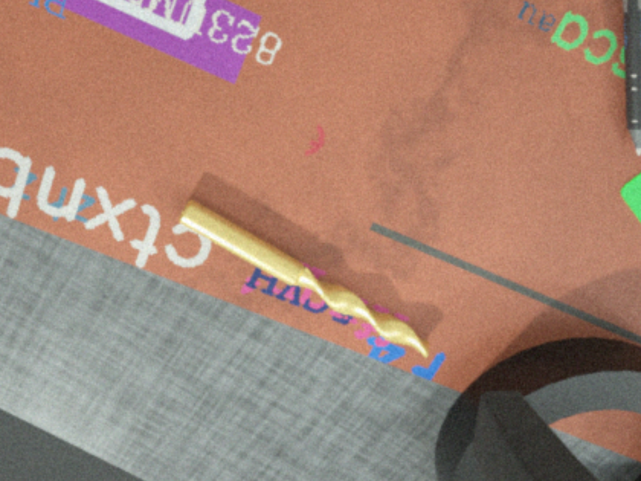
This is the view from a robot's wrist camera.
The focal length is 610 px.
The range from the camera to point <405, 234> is 22.6 centimetres.
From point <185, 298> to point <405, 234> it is 8.6 centimetres.
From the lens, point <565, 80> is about 21.1 centimetres away.
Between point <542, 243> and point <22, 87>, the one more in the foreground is point <22, 87>.
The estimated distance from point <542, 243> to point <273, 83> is 11.4 centimetres.
